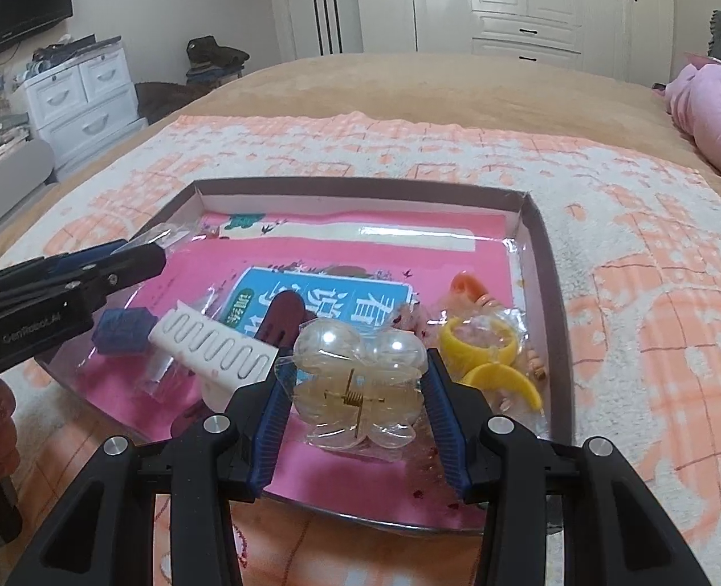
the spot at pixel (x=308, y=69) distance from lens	1026 millimeters
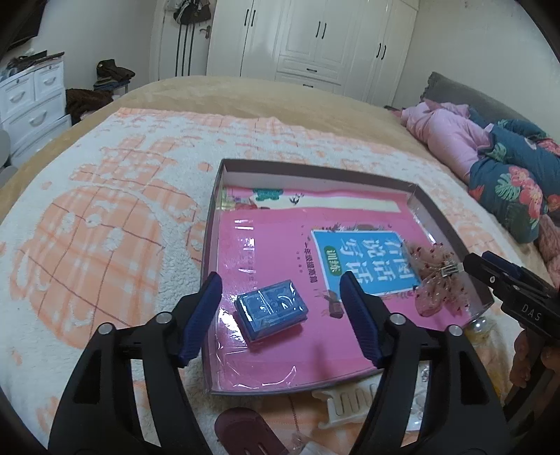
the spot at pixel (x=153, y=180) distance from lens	238 millimeters
